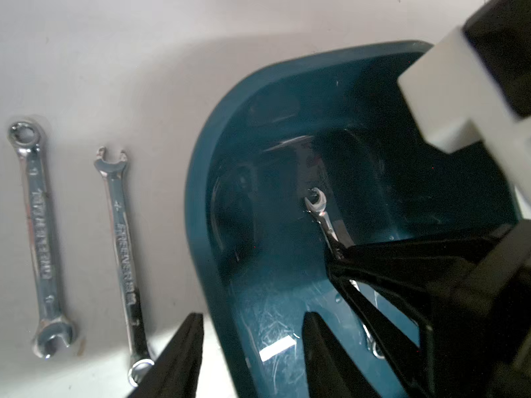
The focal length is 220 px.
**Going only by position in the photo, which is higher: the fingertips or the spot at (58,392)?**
the fingertips

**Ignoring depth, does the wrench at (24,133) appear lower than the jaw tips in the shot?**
no

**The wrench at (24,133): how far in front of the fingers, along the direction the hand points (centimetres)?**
about 4.1cm

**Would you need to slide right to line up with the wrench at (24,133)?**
no

